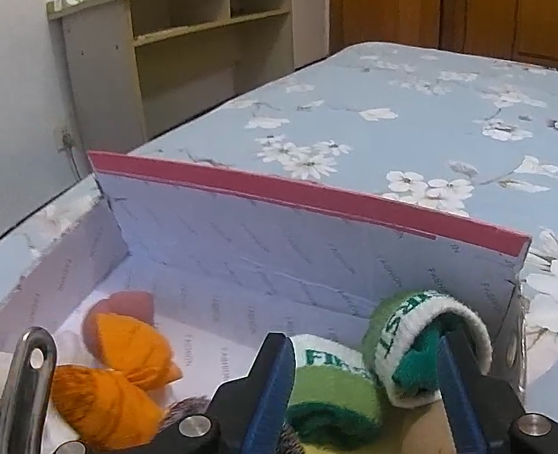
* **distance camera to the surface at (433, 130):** 53.4 cm.
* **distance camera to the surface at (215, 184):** 23.8 cm.
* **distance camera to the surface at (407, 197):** 38.2 cm.
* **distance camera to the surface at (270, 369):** 10.3 cm.
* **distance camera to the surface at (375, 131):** 53.8 cm.
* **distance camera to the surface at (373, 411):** 17.0 cm.
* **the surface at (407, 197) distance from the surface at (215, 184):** 21.0 cm.
